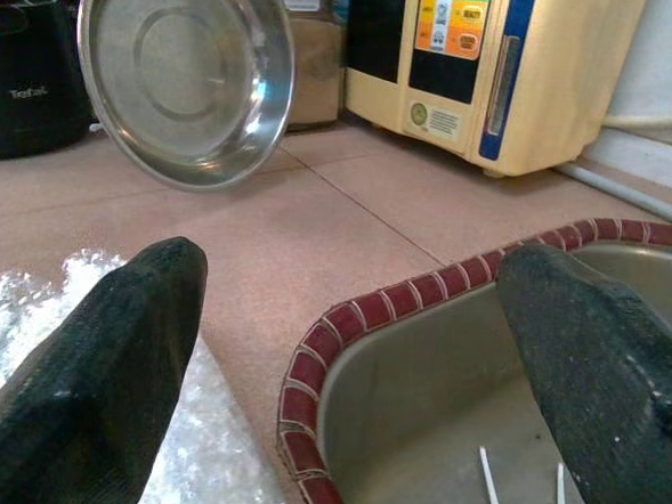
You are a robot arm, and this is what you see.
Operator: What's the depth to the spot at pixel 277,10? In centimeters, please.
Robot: 32.8 cm
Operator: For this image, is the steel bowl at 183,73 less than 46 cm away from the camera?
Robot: Yep
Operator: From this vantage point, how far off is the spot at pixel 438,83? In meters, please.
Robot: 0.368 m
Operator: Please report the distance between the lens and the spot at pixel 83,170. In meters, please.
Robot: 0.373 m
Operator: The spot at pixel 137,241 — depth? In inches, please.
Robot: 11.3 in
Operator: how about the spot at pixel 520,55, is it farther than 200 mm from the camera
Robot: Yep
